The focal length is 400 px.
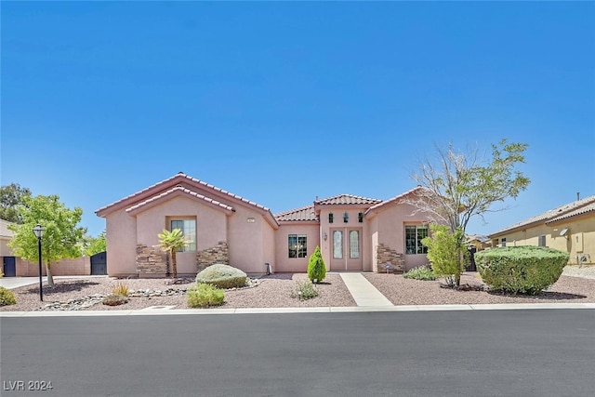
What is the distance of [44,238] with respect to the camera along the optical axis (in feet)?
52.9

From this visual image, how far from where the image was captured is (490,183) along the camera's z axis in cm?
1510

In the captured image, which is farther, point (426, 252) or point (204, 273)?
point (426, 252)

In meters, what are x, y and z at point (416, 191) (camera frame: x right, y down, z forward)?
(6.40, -0.35, 21.53)

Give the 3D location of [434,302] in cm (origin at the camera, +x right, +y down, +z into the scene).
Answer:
(408, 310, 1196)

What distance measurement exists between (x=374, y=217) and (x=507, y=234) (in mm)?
19742

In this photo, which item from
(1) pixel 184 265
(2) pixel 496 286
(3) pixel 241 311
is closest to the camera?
(3) pixel 241 311

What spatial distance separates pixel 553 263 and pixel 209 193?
599 inches

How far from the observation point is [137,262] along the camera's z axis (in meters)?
19.3

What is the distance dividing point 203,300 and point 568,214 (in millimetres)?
22791

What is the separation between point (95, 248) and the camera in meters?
36.5

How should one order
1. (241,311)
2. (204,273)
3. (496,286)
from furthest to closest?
1. (204,273)
2. (496,286)
3. (241,311)

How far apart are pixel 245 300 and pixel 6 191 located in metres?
48.3

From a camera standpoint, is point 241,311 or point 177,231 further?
point 177,231

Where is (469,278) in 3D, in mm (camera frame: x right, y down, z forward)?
(7846, 3657, 18391)

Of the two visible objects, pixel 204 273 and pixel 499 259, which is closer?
pixel 499 259

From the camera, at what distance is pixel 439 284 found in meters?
16.0

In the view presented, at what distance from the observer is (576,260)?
877 inches

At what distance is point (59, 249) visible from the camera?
53.9 feet

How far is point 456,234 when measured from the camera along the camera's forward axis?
14.4m

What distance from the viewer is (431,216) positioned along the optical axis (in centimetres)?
2128

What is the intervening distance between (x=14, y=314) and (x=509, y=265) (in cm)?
1481

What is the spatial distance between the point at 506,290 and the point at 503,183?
4221mm
